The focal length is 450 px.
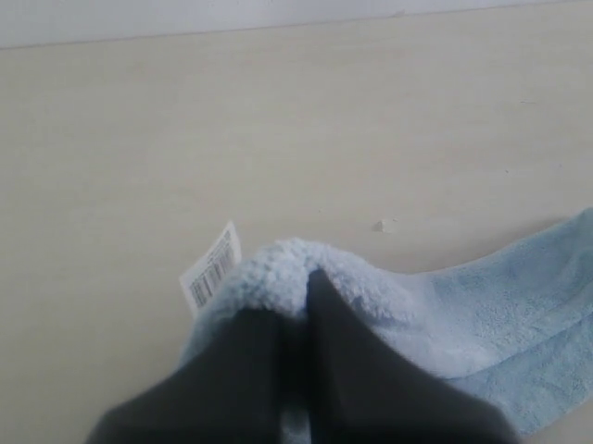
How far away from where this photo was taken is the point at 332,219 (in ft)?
1.68

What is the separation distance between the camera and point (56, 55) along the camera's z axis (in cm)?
66.0

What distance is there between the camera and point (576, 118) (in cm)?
62.0

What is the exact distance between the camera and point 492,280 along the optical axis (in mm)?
434

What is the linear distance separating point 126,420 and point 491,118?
643 mm

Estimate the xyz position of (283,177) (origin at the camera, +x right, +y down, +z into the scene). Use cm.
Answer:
(-1.4, -2.9, 54.3)

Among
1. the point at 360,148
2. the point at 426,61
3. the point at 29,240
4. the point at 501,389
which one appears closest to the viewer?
the point at 501,389

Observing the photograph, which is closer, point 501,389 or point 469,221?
point 501,389

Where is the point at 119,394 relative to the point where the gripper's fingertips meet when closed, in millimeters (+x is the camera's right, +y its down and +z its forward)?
(-153, 135, 278)

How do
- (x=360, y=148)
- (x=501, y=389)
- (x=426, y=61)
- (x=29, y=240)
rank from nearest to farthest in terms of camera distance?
(x=501, y=389)
(x=29, y=240)
(x=360, y=148)
(x=426, y=61)

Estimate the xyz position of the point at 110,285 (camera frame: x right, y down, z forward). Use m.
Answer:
(-0.183, 0.084, 0.457)

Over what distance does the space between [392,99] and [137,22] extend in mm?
384

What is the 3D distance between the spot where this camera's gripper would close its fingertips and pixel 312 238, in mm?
376

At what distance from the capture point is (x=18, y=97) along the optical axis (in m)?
0.61

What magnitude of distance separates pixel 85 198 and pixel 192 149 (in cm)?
13.3

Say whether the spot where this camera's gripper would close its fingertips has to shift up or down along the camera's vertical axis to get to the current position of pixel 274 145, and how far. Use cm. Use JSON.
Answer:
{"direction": "up", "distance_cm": 10.2}

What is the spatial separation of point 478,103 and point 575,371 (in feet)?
1.21

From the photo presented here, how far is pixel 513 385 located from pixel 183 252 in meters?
0.33

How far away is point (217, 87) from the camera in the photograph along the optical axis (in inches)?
24.85

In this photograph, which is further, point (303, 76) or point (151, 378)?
point (303, 76)

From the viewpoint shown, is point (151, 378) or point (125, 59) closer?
point (151, 378)

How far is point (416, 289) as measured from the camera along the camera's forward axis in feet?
1.41

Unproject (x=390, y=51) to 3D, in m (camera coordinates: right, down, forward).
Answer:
(0.144, -0.226, 0.690)

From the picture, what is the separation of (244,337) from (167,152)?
19.94 inches

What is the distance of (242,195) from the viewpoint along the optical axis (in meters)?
0.52

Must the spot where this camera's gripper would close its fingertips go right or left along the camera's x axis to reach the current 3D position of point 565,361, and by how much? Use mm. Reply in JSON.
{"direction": "right", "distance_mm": 230}

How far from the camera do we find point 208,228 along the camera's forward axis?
498 mm
